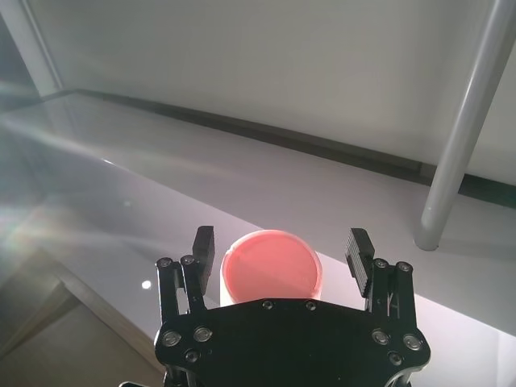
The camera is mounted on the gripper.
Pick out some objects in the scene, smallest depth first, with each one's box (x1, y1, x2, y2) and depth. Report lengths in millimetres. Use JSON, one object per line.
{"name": "pink round lid container", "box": [222, 230, 322, 303], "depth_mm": 162}
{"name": "grey metal pole", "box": [414, 0, 516, 251], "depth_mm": 449}

